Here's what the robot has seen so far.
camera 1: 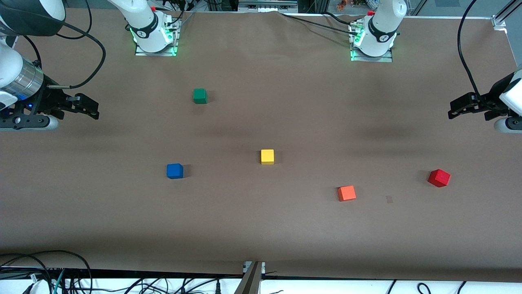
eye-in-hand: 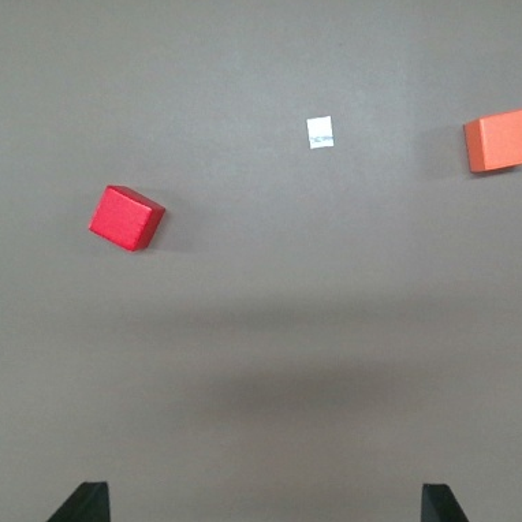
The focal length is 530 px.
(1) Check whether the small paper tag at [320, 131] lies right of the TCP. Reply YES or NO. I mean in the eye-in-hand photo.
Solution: YES
